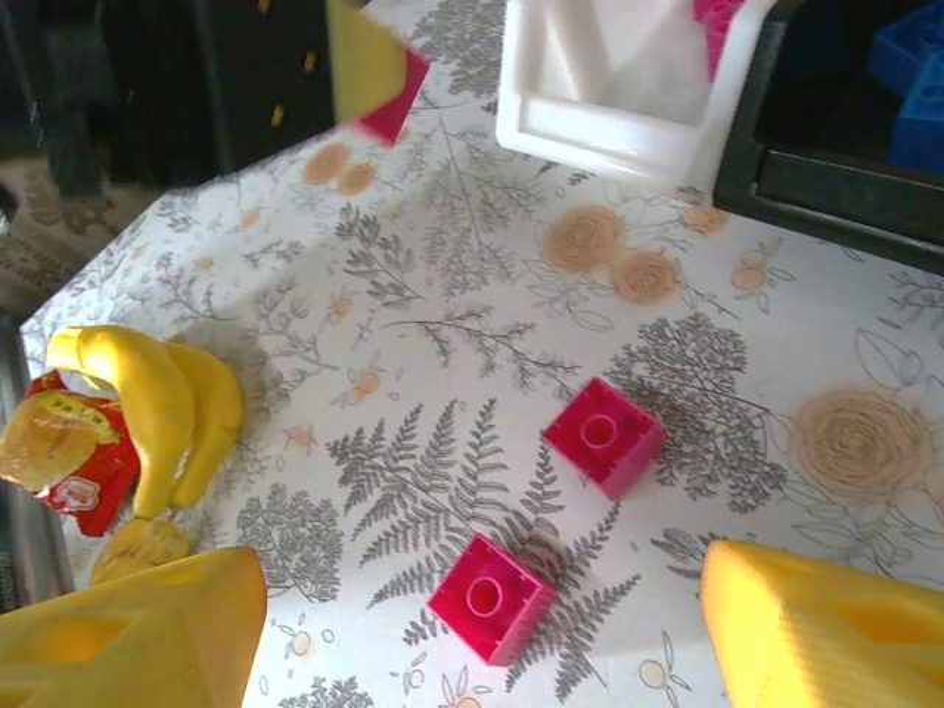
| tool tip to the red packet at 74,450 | 31.7 centimetres |
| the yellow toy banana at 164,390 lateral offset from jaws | left by 14.9 centimetres |
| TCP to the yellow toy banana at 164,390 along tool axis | 17.2 centimetres |
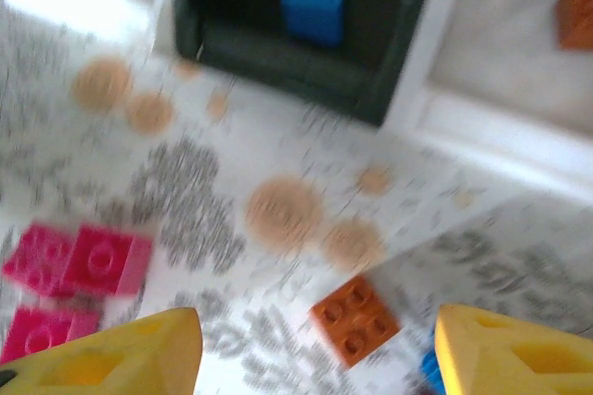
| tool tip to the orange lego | 9.4 centimetres |
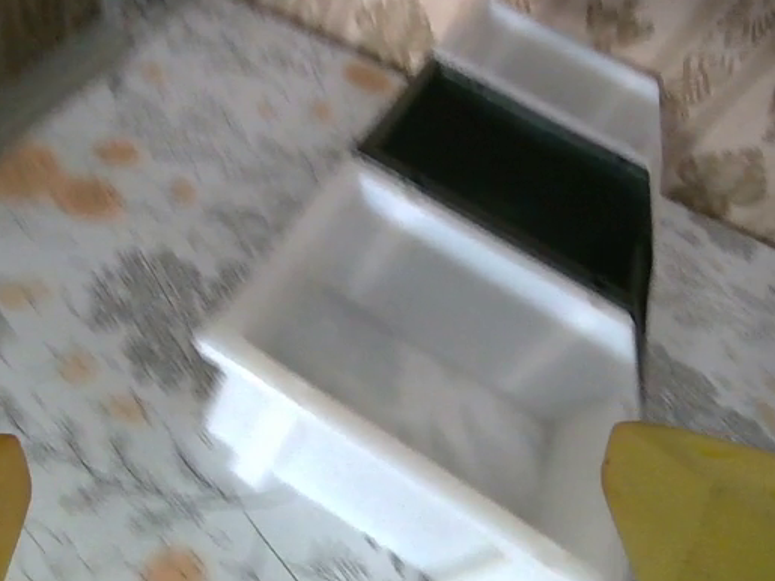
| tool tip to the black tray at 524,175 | 25.2 centimetres |
